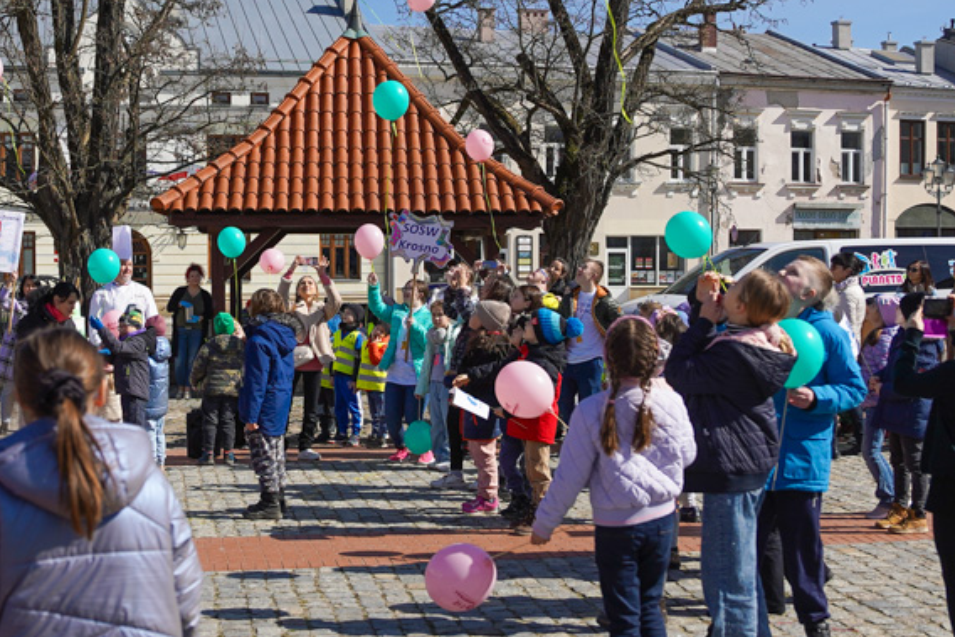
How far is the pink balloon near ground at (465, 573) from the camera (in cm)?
534.8
